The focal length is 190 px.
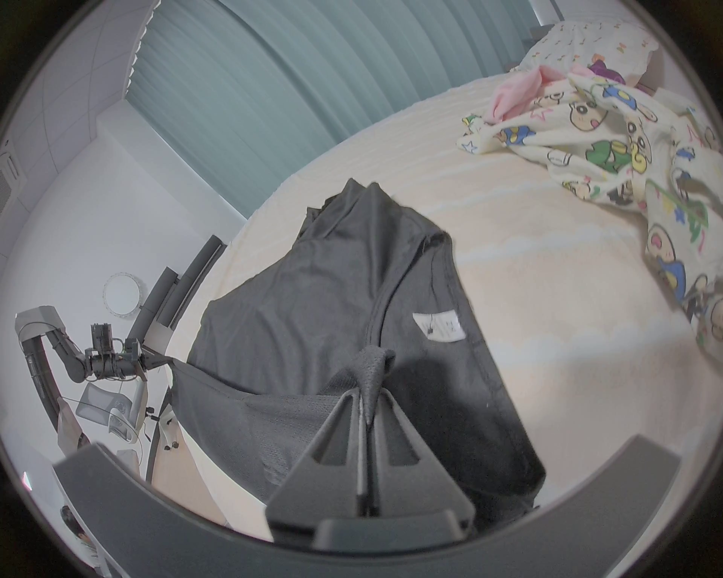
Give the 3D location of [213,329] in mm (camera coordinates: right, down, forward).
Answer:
(-322, 89, 359)

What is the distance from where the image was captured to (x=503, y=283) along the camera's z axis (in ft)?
0.376

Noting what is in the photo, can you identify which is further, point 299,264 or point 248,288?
point 248,288

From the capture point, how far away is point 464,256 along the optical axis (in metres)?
0.144

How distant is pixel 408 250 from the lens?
0.171 m

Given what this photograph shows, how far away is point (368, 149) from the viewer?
0.520 metres

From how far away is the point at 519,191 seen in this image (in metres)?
0.142

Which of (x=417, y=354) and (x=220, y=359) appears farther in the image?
(x=220, y=359)

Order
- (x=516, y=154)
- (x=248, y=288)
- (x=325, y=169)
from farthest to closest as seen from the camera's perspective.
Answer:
(x=325, y=169) > (x=248, y=288) > (x=516, y=154)

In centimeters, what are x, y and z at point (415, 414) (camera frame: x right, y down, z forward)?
(3.2, 7.3, 10.0)

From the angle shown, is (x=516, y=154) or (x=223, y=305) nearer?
(x=516, y=154)

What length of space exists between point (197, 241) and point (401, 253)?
8.831 ft

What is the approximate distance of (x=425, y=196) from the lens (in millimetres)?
216

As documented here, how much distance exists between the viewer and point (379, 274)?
17.3cm

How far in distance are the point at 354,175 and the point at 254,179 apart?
6.487ft

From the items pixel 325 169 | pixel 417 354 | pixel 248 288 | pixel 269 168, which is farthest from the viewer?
pixel 269 168

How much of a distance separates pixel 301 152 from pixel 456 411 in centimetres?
190.0

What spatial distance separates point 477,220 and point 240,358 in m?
0.327

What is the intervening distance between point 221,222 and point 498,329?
282.6 centimetres

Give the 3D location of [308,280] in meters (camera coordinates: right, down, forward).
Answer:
(-0.066, -0.011, 0.241)

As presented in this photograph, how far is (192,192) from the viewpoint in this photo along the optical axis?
1716mm

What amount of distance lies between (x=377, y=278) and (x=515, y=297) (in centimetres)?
10.9

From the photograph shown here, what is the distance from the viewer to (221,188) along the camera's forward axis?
1.892 metres
